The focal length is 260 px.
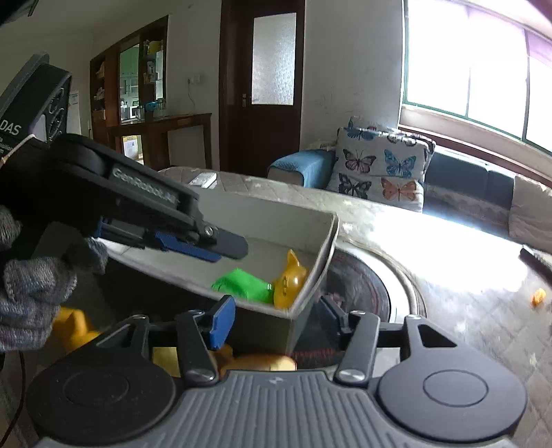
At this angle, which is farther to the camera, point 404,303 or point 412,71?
point 412,71

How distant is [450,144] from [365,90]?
876mm

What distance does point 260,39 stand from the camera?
2.013m

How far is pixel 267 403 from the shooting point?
0.048m

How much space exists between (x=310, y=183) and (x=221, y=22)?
197.0 cm

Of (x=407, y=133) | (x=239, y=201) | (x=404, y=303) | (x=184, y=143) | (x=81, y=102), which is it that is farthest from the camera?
(x=81, y=102)

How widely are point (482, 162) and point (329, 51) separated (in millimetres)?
1470

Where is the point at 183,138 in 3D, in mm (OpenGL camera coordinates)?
(-1037, 1135, -2592)

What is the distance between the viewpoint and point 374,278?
1.073 feet

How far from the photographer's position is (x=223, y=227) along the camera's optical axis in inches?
15.86

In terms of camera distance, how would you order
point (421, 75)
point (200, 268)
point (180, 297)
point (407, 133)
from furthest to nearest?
point (421, 75) → point (407, 133) → point (200, 268) → point (180, 297)

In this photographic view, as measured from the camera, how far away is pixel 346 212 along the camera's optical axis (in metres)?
0.503

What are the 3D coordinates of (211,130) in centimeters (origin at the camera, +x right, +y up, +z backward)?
(-66.1, 112.0, -242.1)

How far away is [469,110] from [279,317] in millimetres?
2833

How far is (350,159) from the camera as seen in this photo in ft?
5.133

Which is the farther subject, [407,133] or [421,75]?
[421,75]

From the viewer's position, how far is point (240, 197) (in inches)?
14.51

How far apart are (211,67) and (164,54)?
0.798 m

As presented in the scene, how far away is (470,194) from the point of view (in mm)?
1420

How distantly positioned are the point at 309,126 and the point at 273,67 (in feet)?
2.756

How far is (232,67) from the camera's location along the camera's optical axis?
2.100 m

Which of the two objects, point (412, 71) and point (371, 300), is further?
point (412, 71)

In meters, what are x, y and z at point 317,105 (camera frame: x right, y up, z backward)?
(0.343, 1.088, -1.866)
